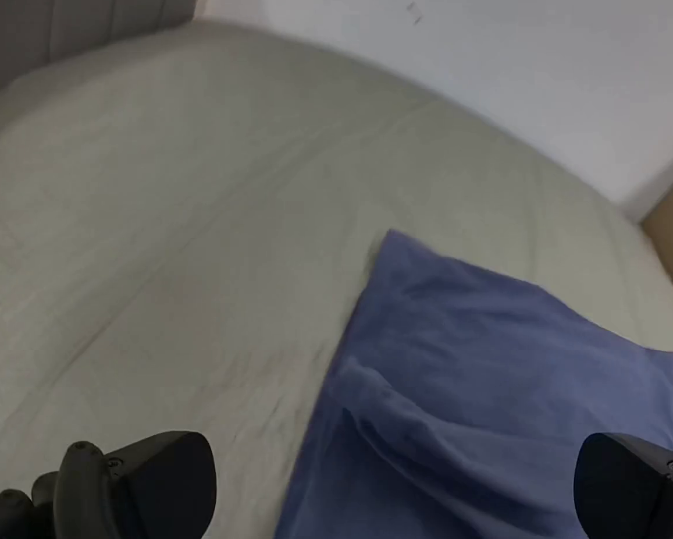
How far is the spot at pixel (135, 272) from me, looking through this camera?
Approx. 21.0cm
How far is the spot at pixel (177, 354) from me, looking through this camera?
Approx. 18.4cm
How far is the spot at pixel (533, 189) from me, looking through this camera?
Approx. 53.1cm
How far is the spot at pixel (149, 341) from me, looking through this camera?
Approx. 18.3cm
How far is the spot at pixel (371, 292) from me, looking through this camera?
Approx. 25.0cm
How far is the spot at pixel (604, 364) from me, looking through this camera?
Approx. 26.6cm
